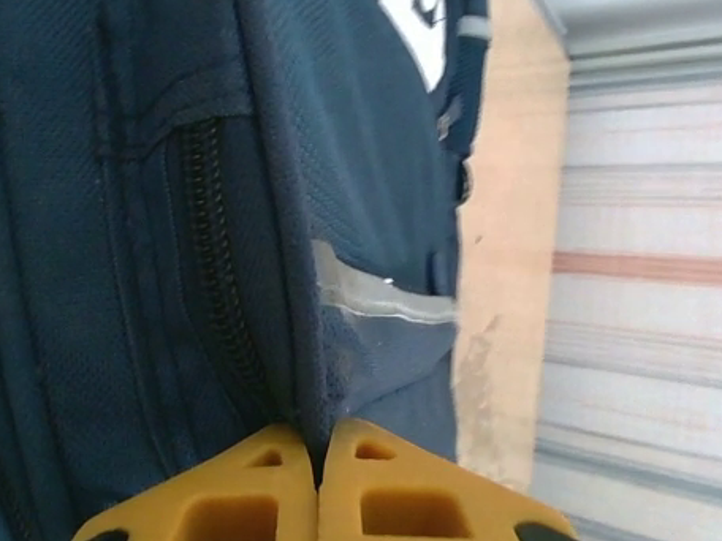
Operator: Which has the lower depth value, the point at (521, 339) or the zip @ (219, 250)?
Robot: The zip @ (219, 250).
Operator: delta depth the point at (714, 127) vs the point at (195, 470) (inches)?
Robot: 24.7 in.
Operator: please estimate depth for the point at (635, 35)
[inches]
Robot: 29.8 in.
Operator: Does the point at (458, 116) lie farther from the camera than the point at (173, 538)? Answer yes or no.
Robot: Yes.
